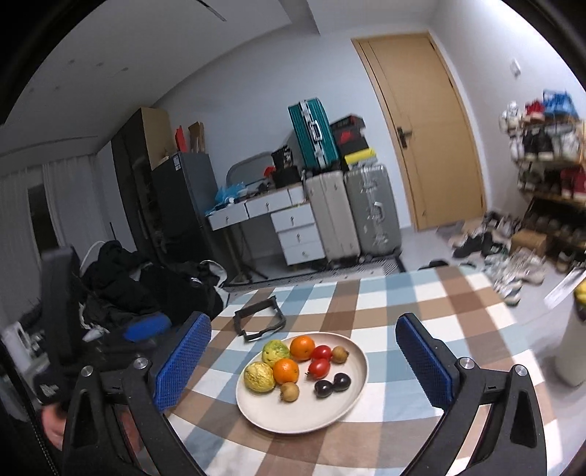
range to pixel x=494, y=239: 121cm
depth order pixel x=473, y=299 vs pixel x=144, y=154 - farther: pixel x=144, y=154
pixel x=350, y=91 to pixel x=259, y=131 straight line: 101cm
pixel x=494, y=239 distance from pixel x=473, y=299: 141cm
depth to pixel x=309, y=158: 167cm
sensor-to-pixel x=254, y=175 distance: 218cm
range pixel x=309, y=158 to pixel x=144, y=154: 193cm
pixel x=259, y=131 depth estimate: 206cm
